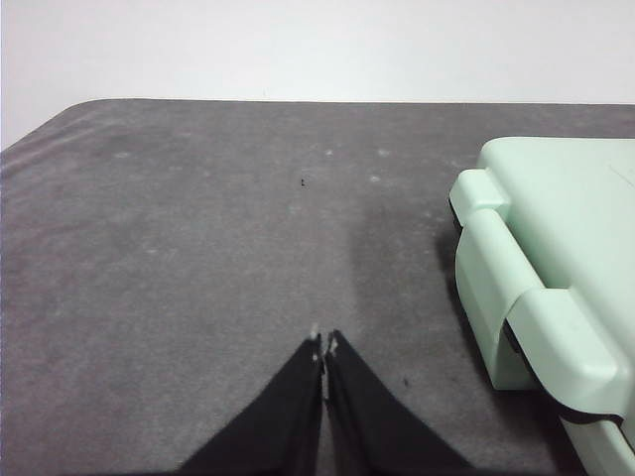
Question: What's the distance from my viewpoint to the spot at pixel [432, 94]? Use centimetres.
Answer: 69.0 centimetres

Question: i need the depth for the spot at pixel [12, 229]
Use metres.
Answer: 0.376 metres

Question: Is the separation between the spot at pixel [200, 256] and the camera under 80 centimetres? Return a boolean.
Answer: true

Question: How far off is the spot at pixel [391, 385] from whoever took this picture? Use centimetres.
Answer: 25.1 centimetres

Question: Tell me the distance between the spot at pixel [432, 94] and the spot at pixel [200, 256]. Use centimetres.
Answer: 48.8 centimetres

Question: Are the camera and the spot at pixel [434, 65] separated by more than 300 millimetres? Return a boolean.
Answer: true

